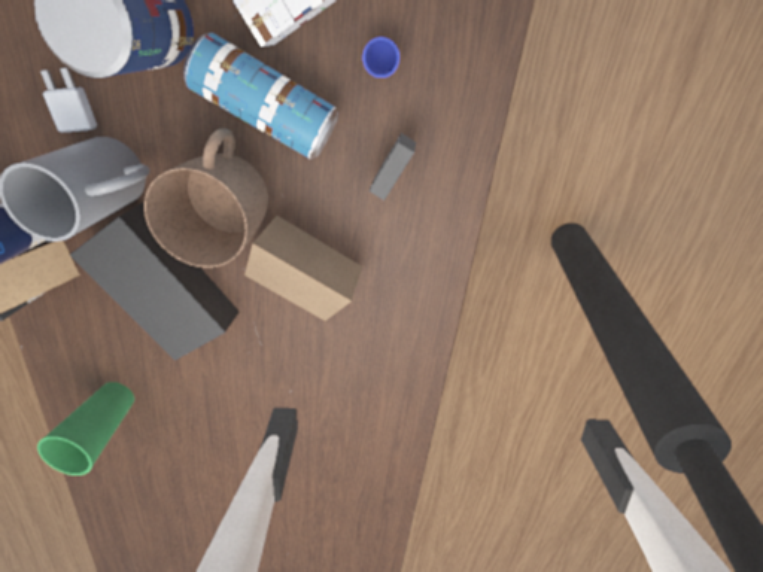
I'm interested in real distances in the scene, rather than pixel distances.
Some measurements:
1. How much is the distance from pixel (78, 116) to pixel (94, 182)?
91 millimetres
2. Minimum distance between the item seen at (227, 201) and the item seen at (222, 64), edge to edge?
16 millimetres
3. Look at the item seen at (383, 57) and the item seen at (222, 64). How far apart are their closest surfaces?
44 millimetres
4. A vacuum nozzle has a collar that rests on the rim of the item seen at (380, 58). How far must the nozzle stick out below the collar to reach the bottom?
23 millimetres
